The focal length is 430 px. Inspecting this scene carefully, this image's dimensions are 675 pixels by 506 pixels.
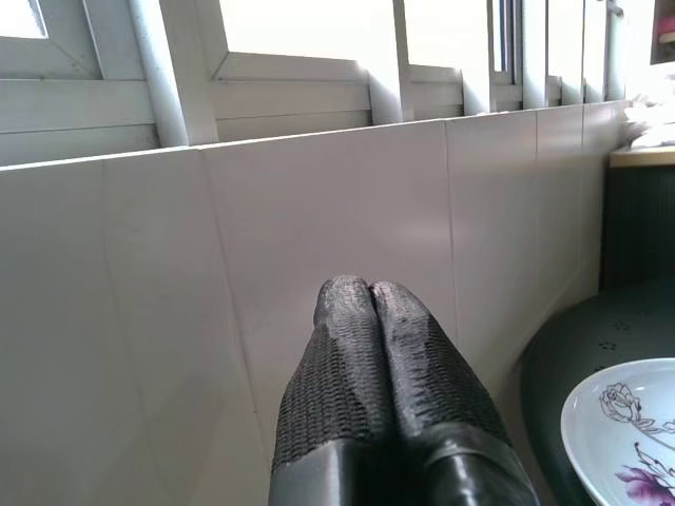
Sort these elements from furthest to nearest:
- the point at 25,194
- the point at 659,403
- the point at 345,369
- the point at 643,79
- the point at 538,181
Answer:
the point at 643,79 → the point at 538,181 → the point at 659,403 → the point at 25,194 → the point at 345,369

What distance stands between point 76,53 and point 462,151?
0.25 m

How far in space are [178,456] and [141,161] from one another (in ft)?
0.36

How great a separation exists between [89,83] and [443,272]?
9.66 inches

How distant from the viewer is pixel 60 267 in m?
0.13

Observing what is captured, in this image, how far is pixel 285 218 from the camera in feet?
0.64

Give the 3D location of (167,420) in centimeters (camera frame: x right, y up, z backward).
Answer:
(-6.4, -6.2, -15.8)

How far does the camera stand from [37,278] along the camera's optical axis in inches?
4.88

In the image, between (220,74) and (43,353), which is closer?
(43,353)

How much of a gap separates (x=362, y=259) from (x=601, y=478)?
211 mm

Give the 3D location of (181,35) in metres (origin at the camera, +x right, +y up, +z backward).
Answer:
(-0.078, 0.108, -0.211)

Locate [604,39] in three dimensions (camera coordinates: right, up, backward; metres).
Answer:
(0.520, 0.419, -0.838)

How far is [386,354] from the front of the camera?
0.216ft

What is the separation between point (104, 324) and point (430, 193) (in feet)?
0.70

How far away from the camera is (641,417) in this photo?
325 millimetres

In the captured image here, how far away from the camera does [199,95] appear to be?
0.22 metres

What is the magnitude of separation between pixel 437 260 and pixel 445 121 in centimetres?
9.8

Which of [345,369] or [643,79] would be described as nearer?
[345,369]

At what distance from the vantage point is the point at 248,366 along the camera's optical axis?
186mm

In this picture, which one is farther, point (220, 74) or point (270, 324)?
point (220, 74)

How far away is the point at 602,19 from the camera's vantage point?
2.682 ft

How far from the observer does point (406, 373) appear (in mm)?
62

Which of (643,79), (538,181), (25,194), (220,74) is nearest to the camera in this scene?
(25,194)
